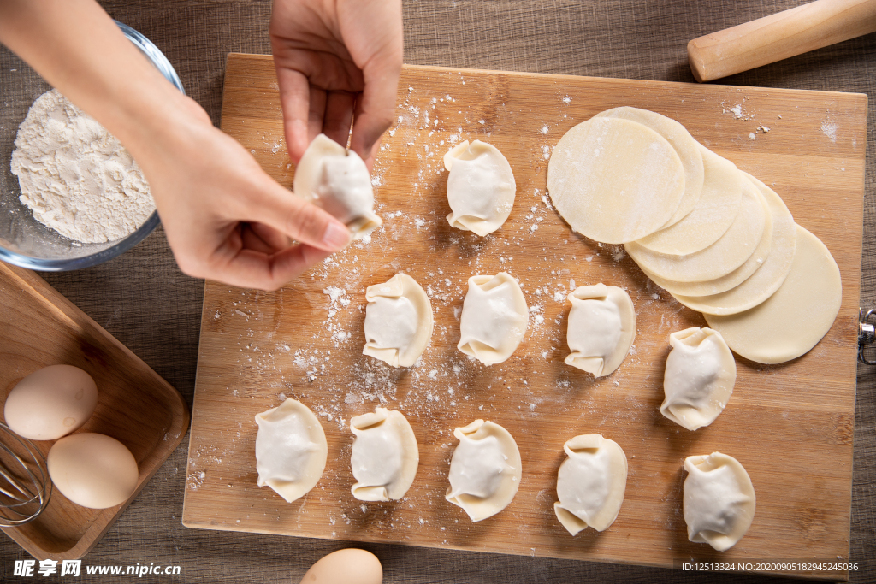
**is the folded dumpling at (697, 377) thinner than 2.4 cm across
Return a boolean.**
false

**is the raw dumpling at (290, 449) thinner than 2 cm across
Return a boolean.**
false

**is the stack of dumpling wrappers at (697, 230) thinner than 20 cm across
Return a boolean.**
true

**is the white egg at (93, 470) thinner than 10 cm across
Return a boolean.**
true

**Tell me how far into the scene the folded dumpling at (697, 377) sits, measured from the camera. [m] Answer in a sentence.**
In camera coordinates, the folded dumpling at (697, 377) has a depth of 0.37 m.

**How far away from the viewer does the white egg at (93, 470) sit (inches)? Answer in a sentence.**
The z-distance from the camera to the white egg at (93, 470) is 14 in.

